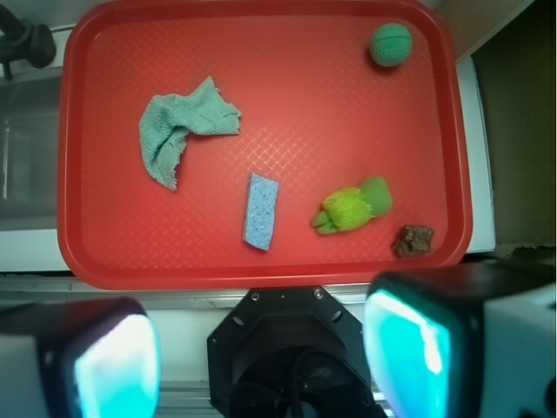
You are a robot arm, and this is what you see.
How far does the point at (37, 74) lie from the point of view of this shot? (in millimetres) The depth is 287 millimetres.
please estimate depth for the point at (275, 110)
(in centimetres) 28.7 centimetres or so.
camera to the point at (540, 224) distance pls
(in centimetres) Estimated at 24.2 centimetres.
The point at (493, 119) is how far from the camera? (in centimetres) 28.6 centimetres or so.
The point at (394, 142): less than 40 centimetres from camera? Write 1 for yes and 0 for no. 1
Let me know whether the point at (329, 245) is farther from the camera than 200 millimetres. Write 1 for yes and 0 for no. 1
